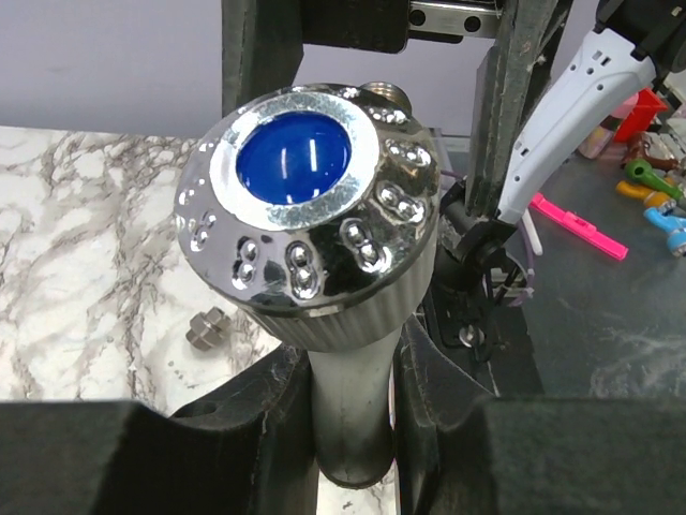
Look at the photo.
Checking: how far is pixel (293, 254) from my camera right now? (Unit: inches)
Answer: 2.3
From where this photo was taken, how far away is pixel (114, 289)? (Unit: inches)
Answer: 21.7
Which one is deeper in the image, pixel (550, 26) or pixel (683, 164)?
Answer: pixel (683, 164)
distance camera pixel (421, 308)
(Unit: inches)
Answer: 22.4
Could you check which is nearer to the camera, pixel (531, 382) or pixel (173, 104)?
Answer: pixel (531, 382)
